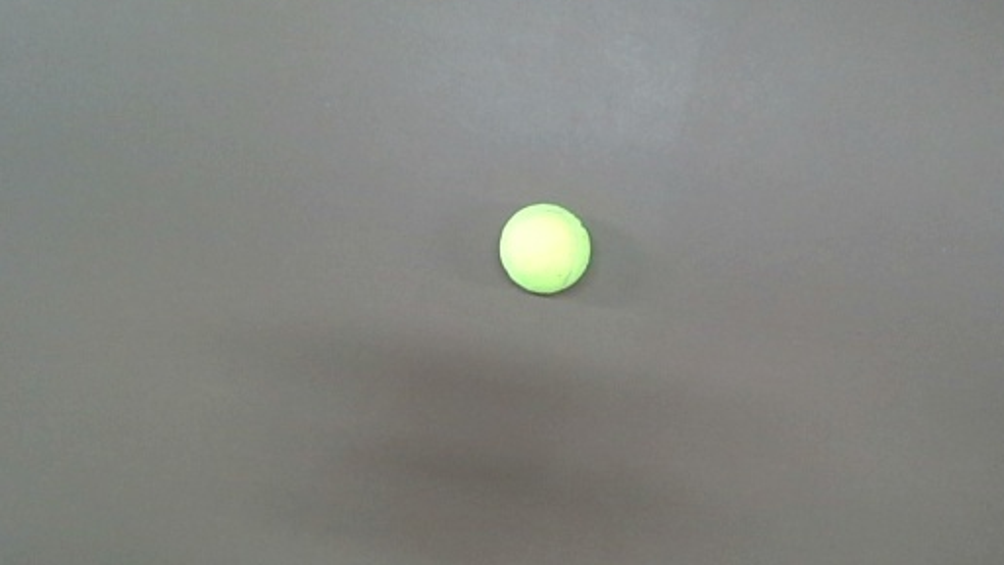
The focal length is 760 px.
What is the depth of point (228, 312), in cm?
59.9
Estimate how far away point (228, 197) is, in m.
0.587
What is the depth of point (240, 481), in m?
0.618
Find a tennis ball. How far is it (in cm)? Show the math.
Pixel: (544, 250)
Endpoints: (501, 249), (589, 249)
Size in pixels = 589 - 501 = 88 px
Real size: about 6.5 cm
Distance = focal length * real size / size in pixels = 760 * 6.5 / 88 = 56.1 cm
